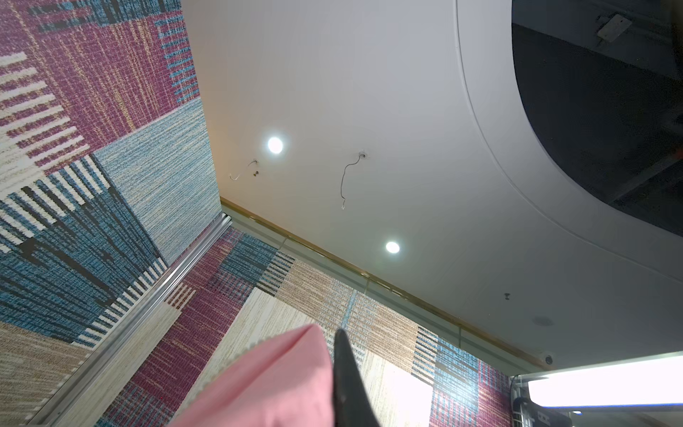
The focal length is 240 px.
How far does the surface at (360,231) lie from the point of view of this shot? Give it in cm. Roughly 234.8 centimetres.
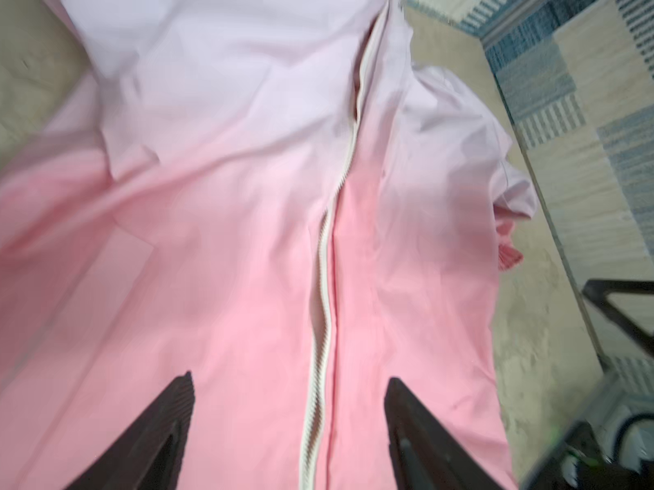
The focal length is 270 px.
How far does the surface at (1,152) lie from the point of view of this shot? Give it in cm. Roughly 15.0 centimetres.
